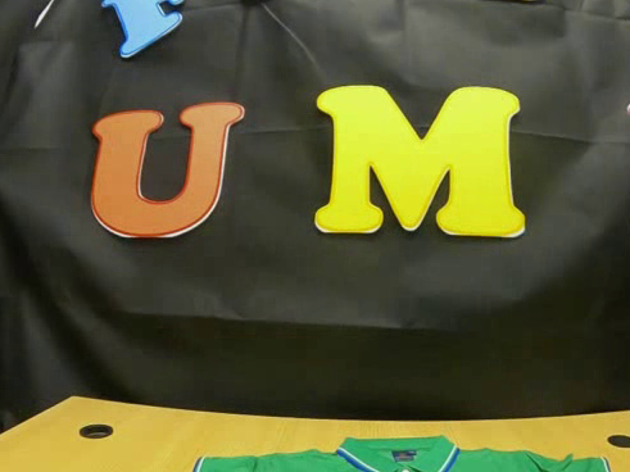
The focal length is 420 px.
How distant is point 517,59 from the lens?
26.69 inches

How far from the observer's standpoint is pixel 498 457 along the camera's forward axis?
42.1 centimetres

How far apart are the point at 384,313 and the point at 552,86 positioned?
0.594 m

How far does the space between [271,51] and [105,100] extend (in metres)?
0.377

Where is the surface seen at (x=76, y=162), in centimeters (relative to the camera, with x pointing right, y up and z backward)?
(-50.0, 20.2, -76.1)

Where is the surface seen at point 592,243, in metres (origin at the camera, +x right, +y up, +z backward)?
(0.469, 0.010, -0.591)

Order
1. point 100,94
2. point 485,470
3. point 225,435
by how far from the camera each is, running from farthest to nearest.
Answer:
point 100,94, point 225,435, point 485,470

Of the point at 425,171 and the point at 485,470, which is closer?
the point at 485,470

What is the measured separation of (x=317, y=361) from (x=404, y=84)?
0.576 m

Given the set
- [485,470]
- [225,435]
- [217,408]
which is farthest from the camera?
[217,408]

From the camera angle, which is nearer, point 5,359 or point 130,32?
point 5,359

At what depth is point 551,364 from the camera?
1.911ft

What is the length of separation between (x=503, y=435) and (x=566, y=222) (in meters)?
0.412

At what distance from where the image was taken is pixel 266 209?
0.707 m

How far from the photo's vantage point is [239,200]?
717mm

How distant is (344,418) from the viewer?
0.631 m

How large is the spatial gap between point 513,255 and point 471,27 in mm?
541

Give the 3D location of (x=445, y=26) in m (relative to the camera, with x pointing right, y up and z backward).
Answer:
(0.250, 0.503, -0.713)

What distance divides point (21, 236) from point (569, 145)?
3.537 feet

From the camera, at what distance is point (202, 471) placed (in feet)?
1.367

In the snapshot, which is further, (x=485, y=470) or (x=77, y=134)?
(x=77, y=134)

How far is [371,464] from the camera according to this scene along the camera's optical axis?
434 millimetres

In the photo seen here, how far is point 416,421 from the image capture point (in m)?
0.610
